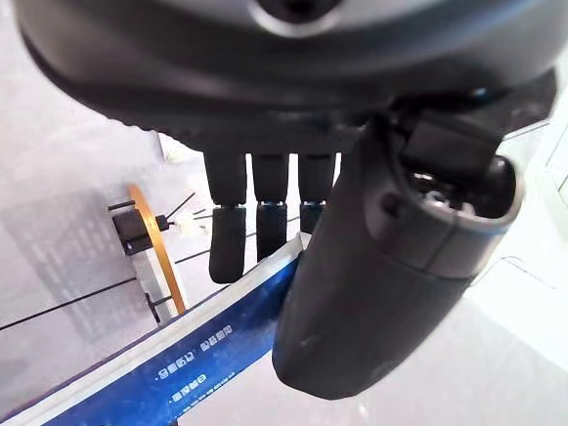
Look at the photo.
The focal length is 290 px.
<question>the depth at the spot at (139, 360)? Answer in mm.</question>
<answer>approximately 102 millimeters</answer>
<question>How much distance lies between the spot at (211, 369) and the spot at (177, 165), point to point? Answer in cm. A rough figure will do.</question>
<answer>approximately 43 centimeters</answer>
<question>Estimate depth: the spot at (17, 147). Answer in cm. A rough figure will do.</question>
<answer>approximately 37 centimeters</answer>
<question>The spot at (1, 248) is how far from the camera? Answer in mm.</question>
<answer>approximately 413 millimeters</answer>
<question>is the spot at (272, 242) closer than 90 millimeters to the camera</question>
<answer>no</answer>
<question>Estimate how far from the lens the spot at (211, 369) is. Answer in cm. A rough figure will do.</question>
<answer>approximately 11 centimeters</answer>
